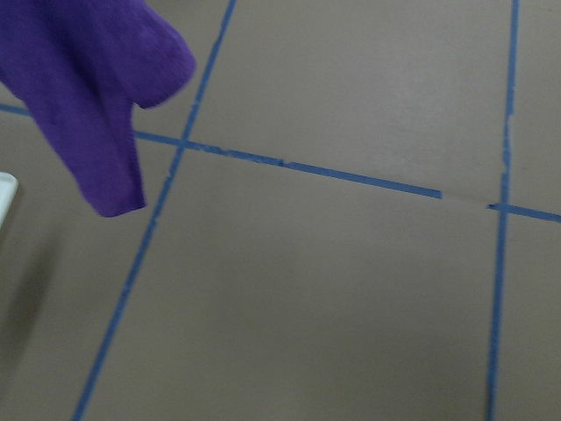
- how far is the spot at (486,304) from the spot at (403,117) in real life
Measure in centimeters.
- About 24.4 cm apart.
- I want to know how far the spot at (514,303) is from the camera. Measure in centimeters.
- It's about 43.5 cm away.
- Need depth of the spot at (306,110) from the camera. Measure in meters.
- 0.523 m from the camera.
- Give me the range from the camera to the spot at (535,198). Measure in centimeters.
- 47.7 cm or so.
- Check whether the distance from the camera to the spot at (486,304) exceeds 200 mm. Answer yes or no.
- yes
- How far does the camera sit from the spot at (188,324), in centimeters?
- That's 43.2 cm.
